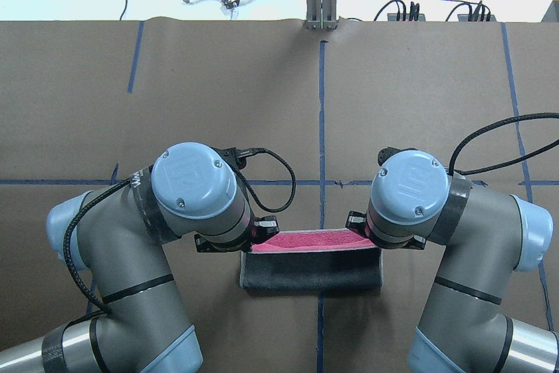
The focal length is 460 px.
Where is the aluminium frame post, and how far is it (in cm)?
(321, 14), 98.9 cm
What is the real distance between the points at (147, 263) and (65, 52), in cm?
77.1
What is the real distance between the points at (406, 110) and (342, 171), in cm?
19.7
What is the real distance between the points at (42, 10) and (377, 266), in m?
1.095
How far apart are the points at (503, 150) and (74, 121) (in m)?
0.865
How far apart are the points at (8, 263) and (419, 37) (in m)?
0.935
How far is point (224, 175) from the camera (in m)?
0.471
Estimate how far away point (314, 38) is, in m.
1.023
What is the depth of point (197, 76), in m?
0.981
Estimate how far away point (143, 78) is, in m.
0.977
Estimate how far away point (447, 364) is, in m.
0.484
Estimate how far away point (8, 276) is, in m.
0.822
